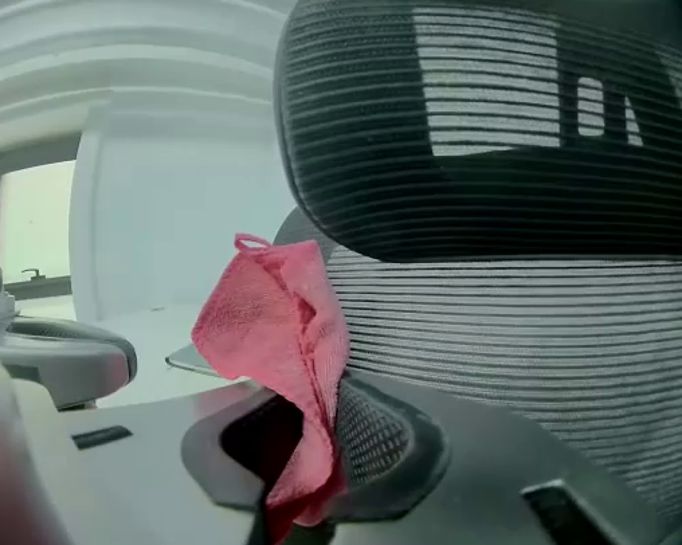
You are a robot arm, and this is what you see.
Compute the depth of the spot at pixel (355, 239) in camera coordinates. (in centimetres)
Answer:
9.6 centimetres
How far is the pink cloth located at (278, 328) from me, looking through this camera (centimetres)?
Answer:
10.6 centimetres
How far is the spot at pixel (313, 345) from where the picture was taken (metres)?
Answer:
0.101 metres
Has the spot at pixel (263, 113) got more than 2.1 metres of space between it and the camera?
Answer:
no
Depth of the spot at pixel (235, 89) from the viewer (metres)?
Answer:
0.858 metres
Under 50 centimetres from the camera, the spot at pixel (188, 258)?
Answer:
no
